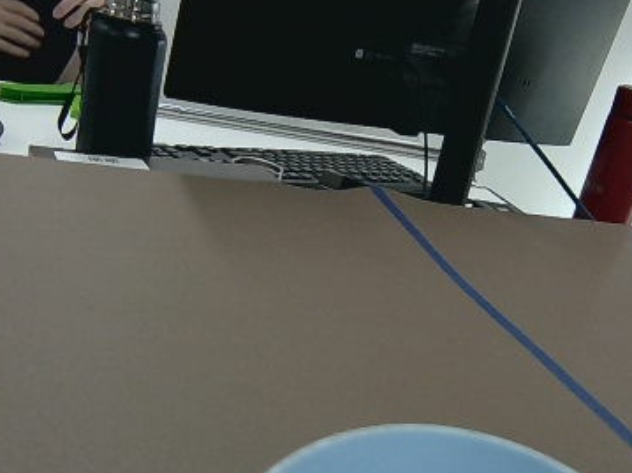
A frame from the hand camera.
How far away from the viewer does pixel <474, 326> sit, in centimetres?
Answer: 47.4 cm
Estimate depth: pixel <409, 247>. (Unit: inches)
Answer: 23.0 in
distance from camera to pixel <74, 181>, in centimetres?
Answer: 56.1 cm
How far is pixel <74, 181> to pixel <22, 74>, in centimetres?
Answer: 78.6 cm
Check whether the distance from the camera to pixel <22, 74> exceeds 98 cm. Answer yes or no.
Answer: Yes
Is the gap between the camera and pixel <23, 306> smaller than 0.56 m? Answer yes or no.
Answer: Yes
